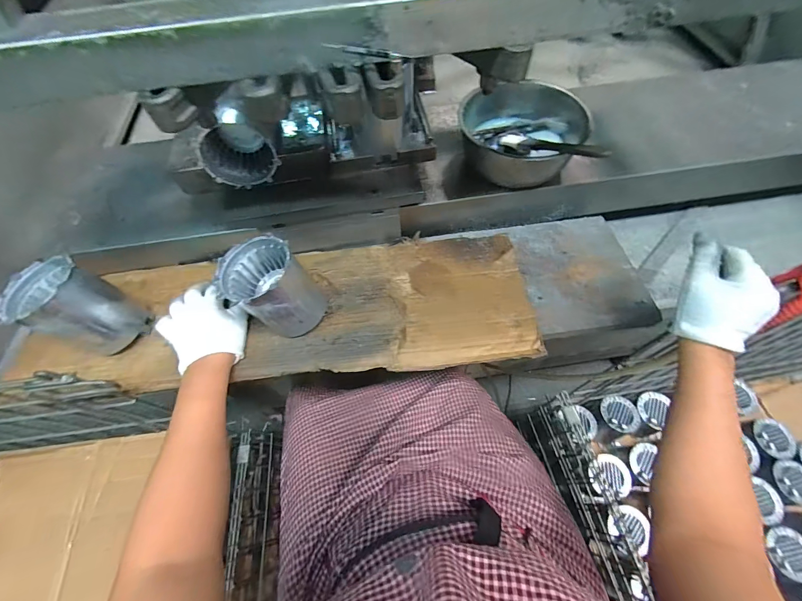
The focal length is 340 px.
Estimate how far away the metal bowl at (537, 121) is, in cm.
54.9
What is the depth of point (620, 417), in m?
0.806
